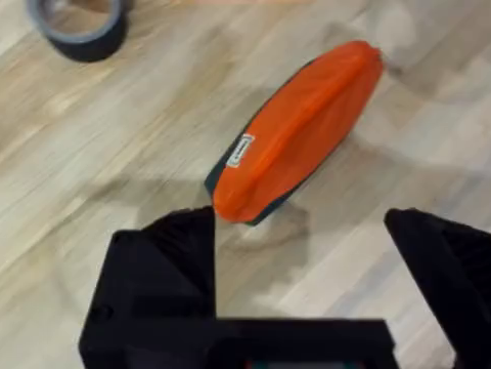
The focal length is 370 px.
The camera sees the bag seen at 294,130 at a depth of 34 cm.
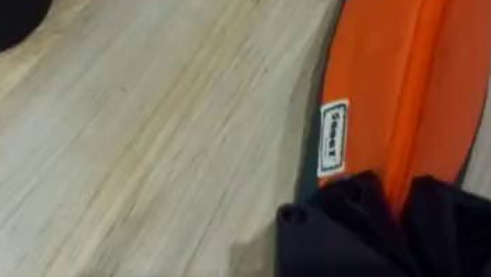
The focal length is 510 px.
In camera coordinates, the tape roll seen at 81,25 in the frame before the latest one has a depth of 41 cm.
